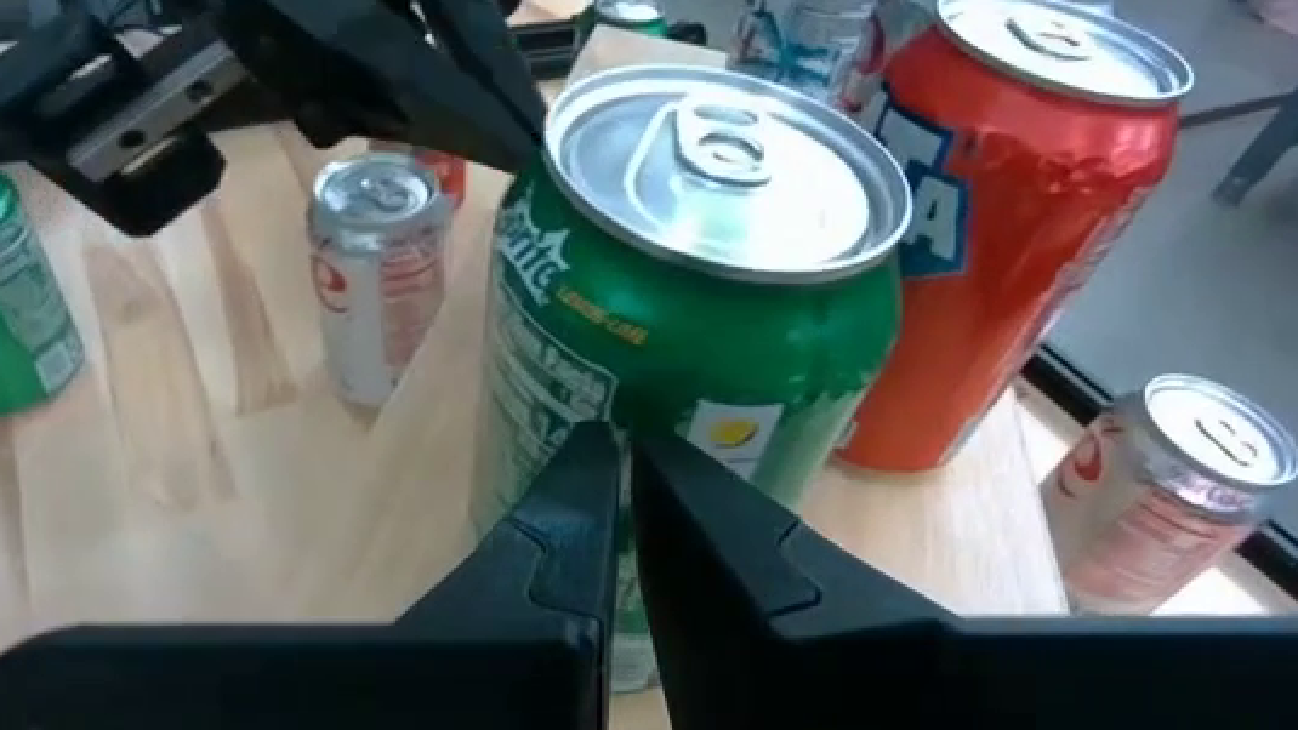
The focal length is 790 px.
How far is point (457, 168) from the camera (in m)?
0.519
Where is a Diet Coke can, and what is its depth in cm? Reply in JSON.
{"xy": [1177, 466], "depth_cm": 29.4}
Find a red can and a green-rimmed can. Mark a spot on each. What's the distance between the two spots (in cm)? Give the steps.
Red can: pixel (1025, 117), depth ≈ 15.9 cm
Green-rimmed can: pixel (627, 8), depth ≈ 53.1 cm
Offset in the image plane ≈ 18.0 cm
Depth offset = 53.1 − 15.9 = 37.2 cm
Straight-line distance = √(offset in the image plane² + depth offset²) = √(18.0² + 37.2²) = 41.3 cm
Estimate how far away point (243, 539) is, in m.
0.352
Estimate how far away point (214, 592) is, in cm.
33.2
